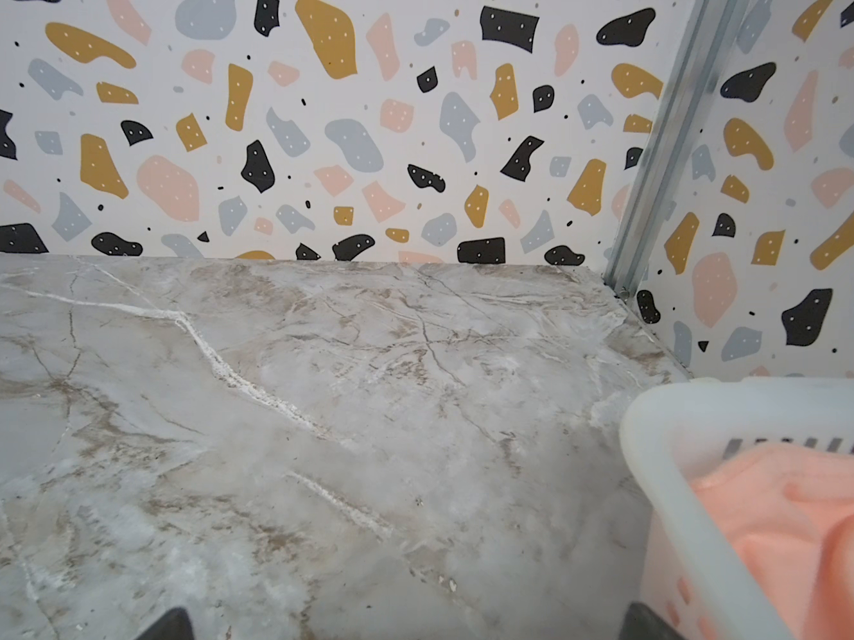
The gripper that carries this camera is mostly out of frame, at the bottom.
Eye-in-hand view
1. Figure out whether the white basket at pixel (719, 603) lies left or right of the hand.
It's right for the white basket at pixel (719, 603).
